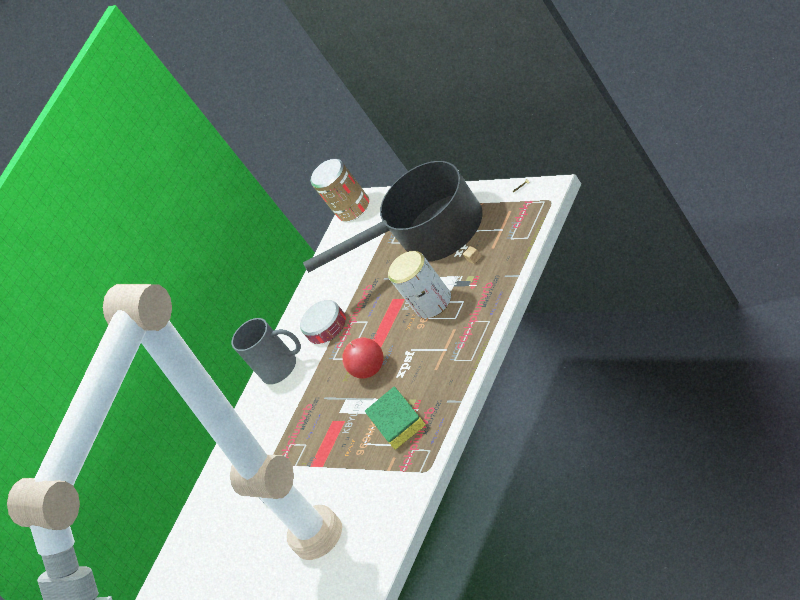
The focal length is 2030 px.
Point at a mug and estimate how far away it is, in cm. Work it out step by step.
Location: (265, 350)
Opposite edges: (244, 323), (291, 370)
Size in the image = √((291 − 244)² + (370 − 323)²) = 66 px
Physical size ≈ 12.5 cm
Distance from the camera = focal length × physical size ÷ size in the image = 2030 × 12.5 ÷ 66 = 384.5 cm
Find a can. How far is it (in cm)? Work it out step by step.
Location: (419, 284)
Opposite edges: (399, 257), (440, 312)
Size in the image = √((440 − 399)² + (312 − 257)²) = 69 px
Physical size ≈ 12.5 cm
Distance from the camera = focal length × physical size ÷ size in the image = 2030 × 12.5 ÷ 69 = 367.8 cm
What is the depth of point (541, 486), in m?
4.131
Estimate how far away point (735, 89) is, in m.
4.633
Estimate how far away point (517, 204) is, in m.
3.753
